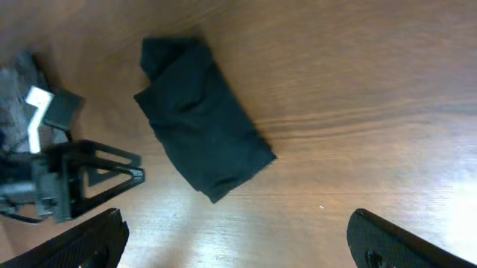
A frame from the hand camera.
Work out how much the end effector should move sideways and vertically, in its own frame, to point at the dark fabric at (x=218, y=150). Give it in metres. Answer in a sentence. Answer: To center the dark fabric at (x=218, y=150) on the tool axis, the gripper moves 0.027m to the left and 0.088m down.
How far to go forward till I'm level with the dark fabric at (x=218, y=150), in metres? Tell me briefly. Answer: Approximately 0.221m.
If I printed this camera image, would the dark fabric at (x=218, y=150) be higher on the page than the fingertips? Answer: Yes.
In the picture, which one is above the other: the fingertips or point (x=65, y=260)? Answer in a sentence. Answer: In the picture, the fingertips are above point (x=65, y=260).
